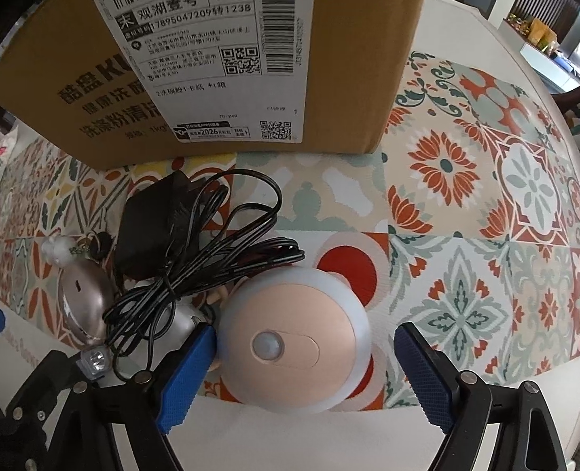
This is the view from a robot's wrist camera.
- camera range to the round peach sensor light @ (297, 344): 8.9 centimetres
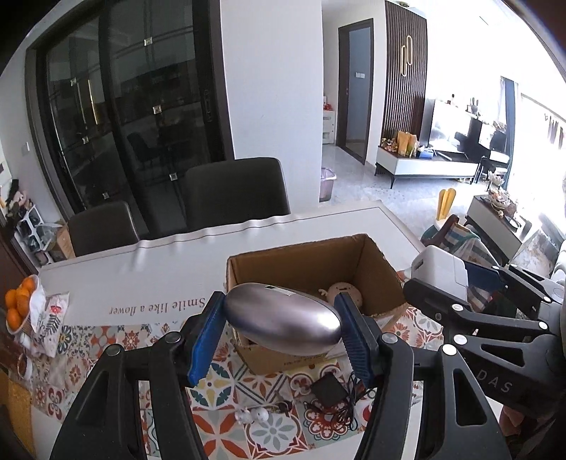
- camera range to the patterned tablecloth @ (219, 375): 31.8 centimetres
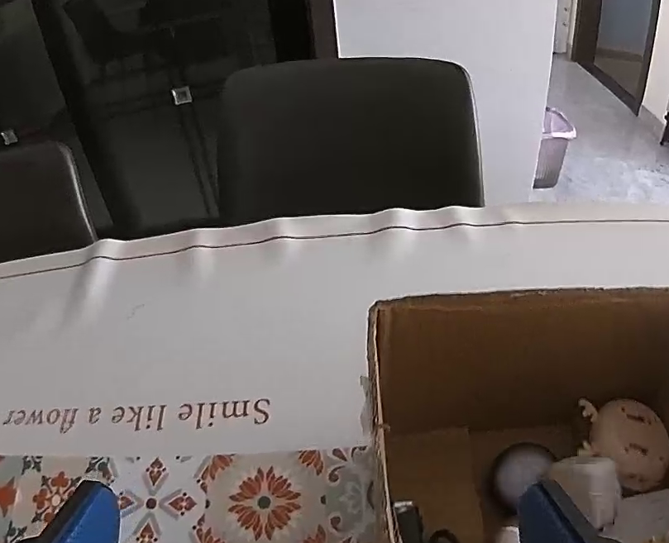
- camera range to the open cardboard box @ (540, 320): 28.1 centimetres
